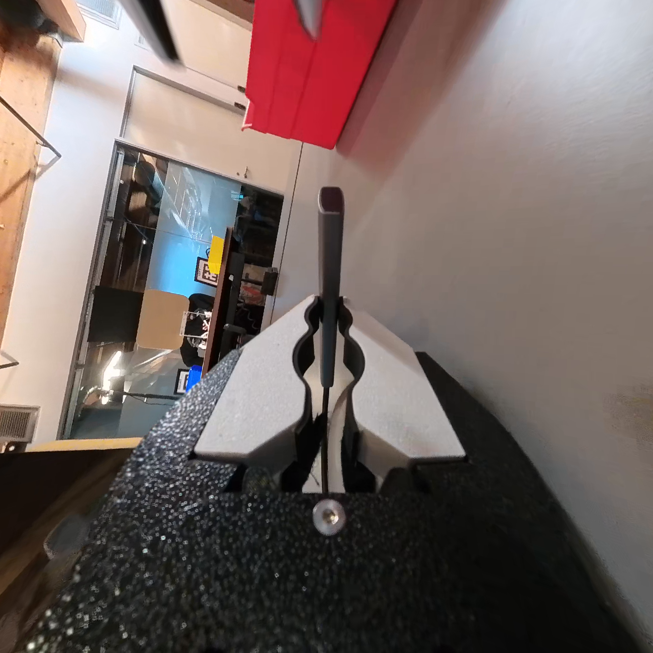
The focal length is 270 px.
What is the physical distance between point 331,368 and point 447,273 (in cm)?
8.2

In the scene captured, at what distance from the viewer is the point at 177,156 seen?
357.5 cm

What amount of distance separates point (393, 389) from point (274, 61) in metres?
0.307

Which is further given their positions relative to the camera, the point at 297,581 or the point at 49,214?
the point at 49,214

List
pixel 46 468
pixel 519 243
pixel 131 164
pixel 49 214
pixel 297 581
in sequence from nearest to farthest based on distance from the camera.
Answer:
pixel 297 581, pixel 519 243, pixel 46 468, pixel 49 214, pixel 131 164

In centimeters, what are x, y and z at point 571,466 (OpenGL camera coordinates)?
(5.9, -3.4, -6.6)

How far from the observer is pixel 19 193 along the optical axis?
9.813 feet

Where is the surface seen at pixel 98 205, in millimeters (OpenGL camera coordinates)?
(-2764, 1467, -3316)

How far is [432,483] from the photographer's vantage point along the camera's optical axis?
0.059 metres

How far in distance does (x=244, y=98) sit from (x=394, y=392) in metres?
5.039

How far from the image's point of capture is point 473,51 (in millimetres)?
123

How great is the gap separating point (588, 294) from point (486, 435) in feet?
0.143

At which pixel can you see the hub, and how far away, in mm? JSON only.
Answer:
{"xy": [331, 247], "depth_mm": 105}

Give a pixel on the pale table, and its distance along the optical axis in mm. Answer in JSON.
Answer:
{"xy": [495, 247], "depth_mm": 96}

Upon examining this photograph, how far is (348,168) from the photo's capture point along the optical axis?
26.2 centimetres

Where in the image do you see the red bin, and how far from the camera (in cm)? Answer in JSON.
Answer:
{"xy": [311, 70], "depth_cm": 25.1}

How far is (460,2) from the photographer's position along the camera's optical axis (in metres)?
0.139

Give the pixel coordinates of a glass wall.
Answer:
(169, 282)

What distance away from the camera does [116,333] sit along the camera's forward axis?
1487 mm

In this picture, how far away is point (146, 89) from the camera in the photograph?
3474 mm

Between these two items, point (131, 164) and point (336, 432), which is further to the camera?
point (131, 164)
